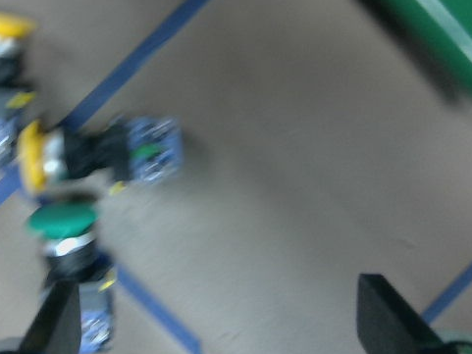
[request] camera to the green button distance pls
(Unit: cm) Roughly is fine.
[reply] approx. 25 centimeters
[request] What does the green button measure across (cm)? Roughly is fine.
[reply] approx. 2 centimeters
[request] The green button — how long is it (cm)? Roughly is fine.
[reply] approx. 4 centimeters
